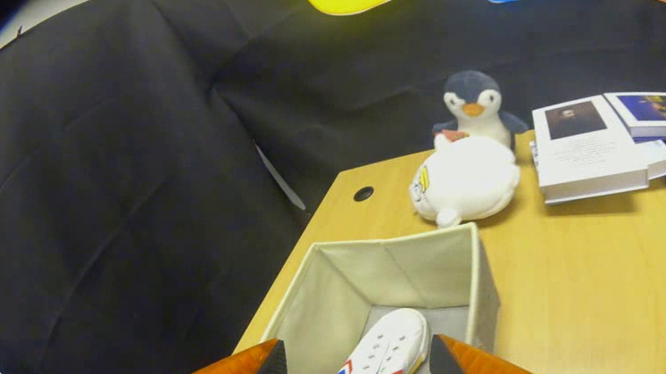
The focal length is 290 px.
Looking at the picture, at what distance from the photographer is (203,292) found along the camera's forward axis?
31.51 inches

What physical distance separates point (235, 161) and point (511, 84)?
2.867 ft

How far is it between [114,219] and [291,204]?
2.115 ft

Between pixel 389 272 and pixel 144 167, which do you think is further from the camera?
pixel 144 167

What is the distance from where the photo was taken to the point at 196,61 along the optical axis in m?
0.870

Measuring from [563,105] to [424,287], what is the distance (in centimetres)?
52.3

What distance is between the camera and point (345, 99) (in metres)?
0.819

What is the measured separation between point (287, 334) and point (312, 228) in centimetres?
48.1

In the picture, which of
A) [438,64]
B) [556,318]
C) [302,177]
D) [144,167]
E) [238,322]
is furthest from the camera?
[302,177]

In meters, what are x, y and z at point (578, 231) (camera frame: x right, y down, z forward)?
(0.348, 0.057, 0.304)

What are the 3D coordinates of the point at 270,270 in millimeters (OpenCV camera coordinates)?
(-227, 334, 994)

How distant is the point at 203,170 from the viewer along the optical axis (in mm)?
878

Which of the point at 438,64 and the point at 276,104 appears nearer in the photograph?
the point at 438,64

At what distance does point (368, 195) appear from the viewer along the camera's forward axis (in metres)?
0.719

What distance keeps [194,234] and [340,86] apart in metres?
0.661

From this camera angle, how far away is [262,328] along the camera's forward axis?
0.515 meters

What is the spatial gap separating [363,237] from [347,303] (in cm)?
25.3

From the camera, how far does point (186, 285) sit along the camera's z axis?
30.17 inches

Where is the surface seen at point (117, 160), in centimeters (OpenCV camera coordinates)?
(-62.2, -11.8, 67.8)

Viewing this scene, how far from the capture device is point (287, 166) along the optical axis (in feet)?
3.533

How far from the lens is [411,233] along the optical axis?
20.39 inches

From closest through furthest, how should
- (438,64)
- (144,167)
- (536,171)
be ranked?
(536,171)
(438,64)
(144,167)

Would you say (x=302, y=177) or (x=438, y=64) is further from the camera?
(x=302, y=177)
